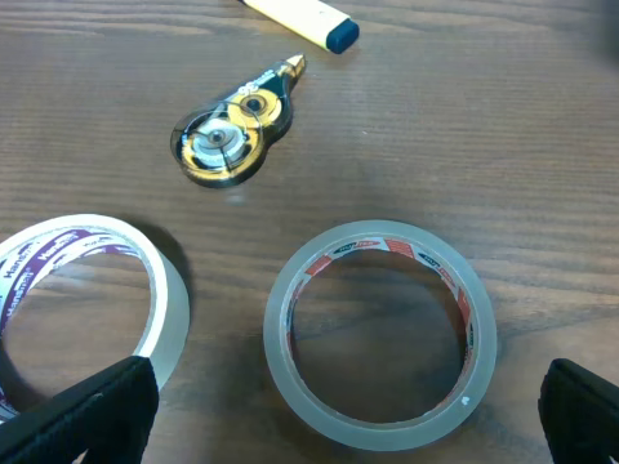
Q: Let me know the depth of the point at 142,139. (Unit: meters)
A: Roughly 0.243 meters
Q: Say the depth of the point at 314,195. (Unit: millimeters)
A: Roughly 214 millimeters
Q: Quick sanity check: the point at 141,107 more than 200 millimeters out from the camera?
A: Yes
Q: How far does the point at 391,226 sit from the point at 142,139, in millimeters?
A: Roughly 150 millimeters
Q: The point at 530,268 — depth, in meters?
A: Roughly 0.183 meters
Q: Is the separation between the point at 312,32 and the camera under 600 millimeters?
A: Yes
